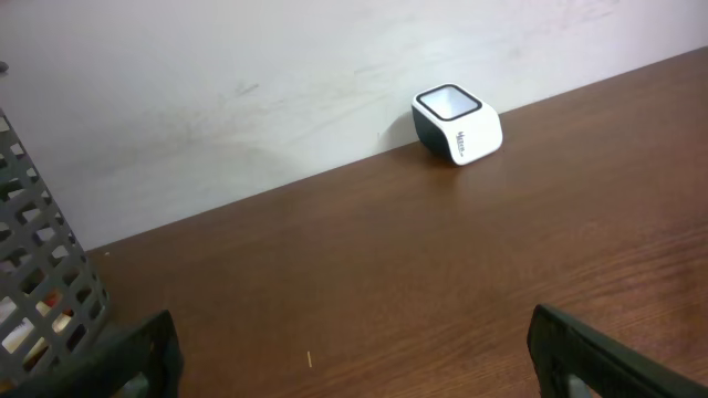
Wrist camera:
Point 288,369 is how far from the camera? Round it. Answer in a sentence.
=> From the viewpoint of this photo, point 288,369 is 0.30 m away.
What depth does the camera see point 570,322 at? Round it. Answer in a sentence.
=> Judging by eye, point 570,322 is 0.08 m from the camera.
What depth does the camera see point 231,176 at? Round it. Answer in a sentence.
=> The estimated depth of point 231,176 from the camera is 0.61 m.
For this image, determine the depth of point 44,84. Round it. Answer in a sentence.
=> The distance between the lens and point 44,84 is 0.50 m.
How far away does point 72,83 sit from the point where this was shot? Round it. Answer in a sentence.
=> Point 72,83 lies at roughly 0.51 m from the camera.
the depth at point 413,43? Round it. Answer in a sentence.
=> Seen from the camera, point 413,43 lies at a depth of 0.57 m.
